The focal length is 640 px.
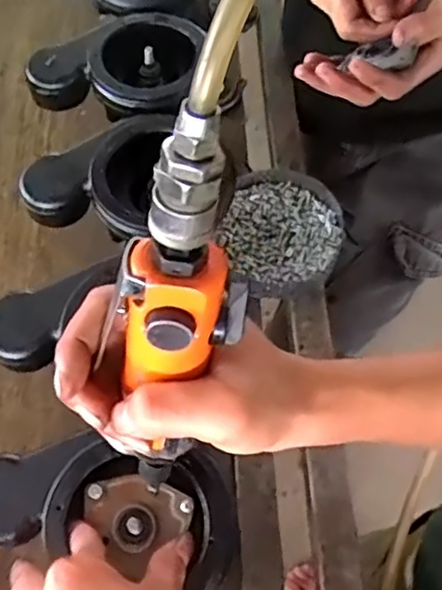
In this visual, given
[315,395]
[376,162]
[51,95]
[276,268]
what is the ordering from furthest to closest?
[376,162], [276,268], [51,95], [315,395]

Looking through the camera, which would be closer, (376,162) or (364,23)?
(364,23)

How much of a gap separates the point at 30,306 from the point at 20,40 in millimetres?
548

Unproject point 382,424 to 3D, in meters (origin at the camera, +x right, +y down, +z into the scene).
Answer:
(0.079, 0.064, 0.320)

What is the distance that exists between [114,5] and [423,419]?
0.504 m

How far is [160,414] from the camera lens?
0.258 m

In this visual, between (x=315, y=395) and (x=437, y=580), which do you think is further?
(x=437, y=580)

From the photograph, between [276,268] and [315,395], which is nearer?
[315,395]

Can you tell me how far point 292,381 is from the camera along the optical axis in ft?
0.988

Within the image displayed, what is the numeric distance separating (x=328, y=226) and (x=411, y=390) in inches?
14.57

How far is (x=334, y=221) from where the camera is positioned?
0.669 m

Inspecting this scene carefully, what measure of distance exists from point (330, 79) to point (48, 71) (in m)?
0.254

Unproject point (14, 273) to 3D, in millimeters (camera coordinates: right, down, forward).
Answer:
(-223, -24, 674)

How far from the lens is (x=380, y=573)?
0.636 meters

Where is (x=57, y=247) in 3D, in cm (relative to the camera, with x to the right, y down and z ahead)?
(-17.8, -5.1, 68.0)

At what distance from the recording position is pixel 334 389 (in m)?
0.309

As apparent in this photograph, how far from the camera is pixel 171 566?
0.367 meters

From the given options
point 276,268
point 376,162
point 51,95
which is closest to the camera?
point 51,95

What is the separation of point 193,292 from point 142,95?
36.9cm

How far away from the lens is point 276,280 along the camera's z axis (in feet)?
2.112

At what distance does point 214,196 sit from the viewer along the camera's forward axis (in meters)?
0.202

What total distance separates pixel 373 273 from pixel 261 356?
468 mm

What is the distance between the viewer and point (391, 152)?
28.40 inches
